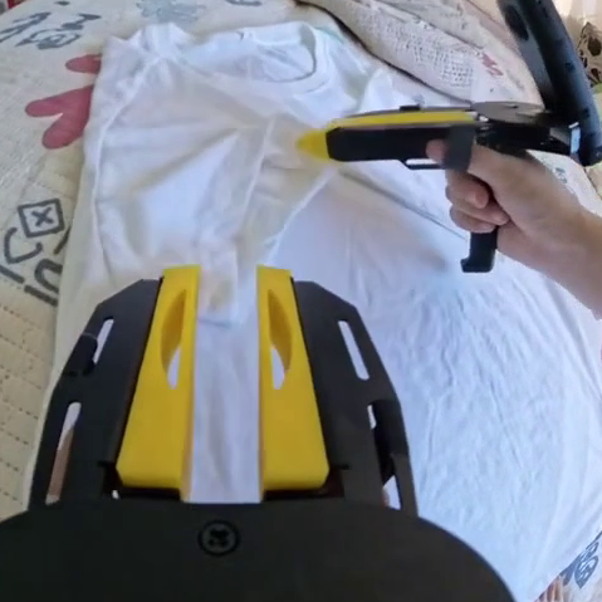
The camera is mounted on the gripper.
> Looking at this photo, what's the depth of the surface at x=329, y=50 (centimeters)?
That's 38.9 cm.
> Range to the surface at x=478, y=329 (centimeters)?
I'd say 31.2 cm.
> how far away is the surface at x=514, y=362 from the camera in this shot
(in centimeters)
About 31.9 cm from the camera.
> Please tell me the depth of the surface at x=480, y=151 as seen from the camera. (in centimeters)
19.3 cm, roughly.
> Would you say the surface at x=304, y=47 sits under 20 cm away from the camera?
no
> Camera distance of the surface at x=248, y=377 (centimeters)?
Depth: 20.8 cm.
